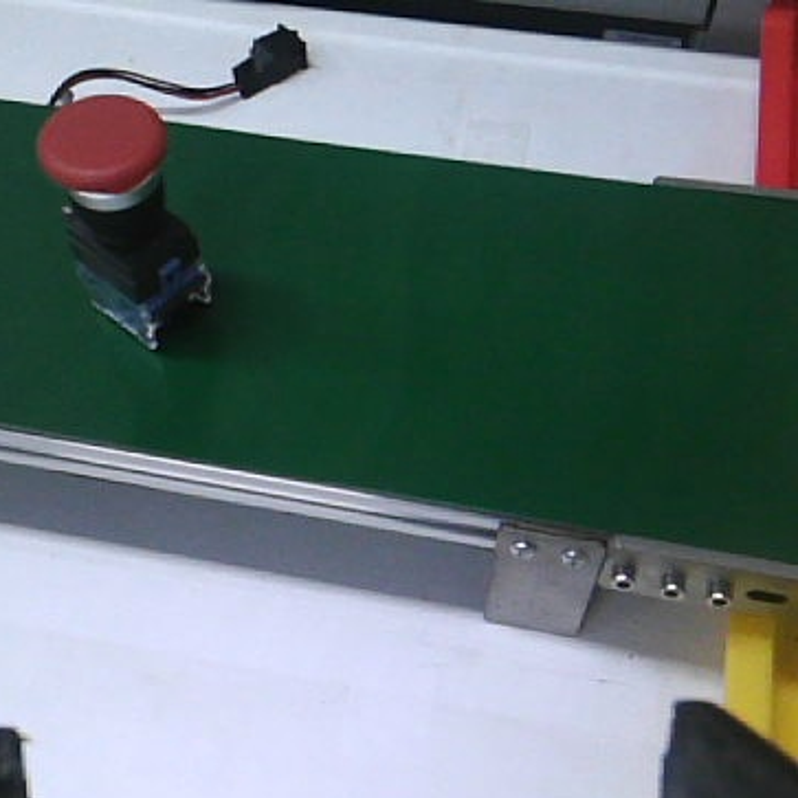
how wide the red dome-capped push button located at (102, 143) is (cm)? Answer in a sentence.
Side to side, the width of the red dome-capped push button located at (102, 143) is about 3.6 cm.
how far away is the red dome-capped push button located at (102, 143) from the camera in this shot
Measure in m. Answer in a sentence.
The distance between the lens and the red dome-capped push button located at (102, 143) is 0.312 m.
